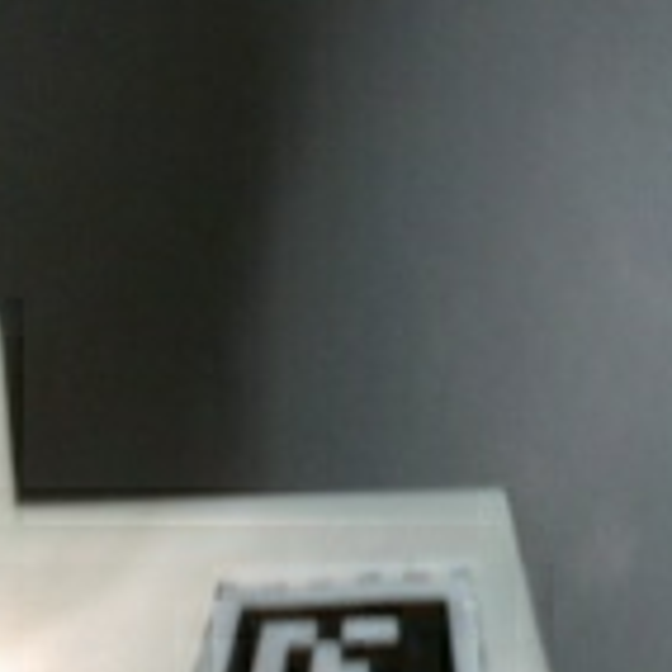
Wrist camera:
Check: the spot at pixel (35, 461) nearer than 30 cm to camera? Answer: yes
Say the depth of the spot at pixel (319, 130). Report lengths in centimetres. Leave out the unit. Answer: 12.2
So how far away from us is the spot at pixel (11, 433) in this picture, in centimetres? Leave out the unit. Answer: 12.4
